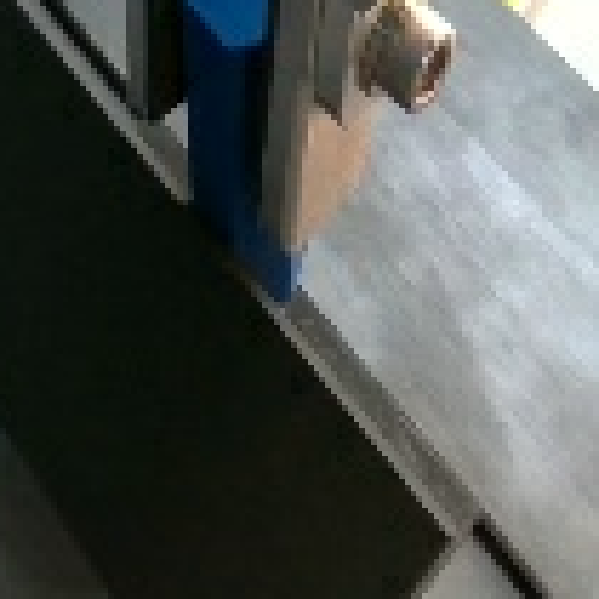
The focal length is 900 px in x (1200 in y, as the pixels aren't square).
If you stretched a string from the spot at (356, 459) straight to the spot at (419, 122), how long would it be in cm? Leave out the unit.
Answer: 32.1
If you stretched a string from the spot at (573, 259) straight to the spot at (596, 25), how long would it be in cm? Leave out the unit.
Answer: 18.1
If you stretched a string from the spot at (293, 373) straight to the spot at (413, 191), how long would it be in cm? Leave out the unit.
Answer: 29.3
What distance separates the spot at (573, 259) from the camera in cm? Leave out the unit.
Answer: 43.1
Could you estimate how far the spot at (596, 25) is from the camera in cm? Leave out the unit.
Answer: 56.5
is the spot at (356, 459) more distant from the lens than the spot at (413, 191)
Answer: No.
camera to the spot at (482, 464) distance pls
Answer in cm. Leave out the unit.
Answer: 37.6
